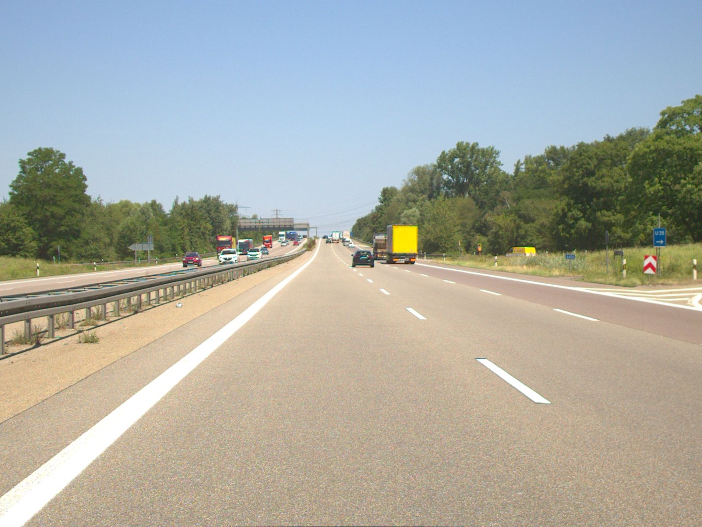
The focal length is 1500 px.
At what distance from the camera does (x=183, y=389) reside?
1652 cm

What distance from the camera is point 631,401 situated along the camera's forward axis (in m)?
15.5

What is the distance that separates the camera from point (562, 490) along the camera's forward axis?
381 inches

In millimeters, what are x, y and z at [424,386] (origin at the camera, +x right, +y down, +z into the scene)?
(823, 1376, 16904)

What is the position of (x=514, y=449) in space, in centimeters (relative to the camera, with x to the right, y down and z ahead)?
(126, 141, 1156)

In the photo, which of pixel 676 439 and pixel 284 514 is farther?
pixel 676 439

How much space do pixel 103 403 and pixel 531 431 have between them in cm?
443

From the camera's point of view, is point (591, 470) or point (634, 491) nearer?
point (634, 491)

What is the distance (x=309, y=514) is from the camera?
8697mm

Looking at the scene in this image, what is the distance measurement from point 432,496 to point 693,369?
11.3m

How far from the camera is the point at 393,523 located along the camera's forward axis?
8.46 metres

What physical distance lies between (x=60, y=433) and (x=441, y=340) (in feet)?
45.0

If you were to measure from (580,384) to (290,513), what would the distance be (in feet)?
30.4

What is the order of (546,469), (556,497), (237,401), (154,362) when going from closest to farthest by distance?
(556,497)
(546,469)
(237,401)
(154,362)

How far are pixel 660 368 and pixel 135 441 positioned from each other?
9932 millimetres

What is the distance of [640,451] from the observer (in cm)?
1162

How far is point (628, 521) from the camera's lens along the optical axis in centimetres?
843

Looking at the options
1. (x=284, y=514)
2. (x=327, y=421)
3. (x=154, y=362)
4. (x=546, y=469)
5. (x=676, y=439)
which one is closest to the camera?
(x=284, y=514)

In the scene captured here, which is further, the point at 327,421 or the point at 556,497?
the point at 327,421

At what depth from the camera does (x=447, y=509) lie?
891 cm

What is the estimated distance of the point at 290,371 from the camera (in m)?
18.6

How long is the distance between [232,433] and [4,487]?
316 cm

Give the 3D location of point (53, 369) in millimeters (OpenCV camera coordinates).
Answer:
(-3738, 1328, 18889)
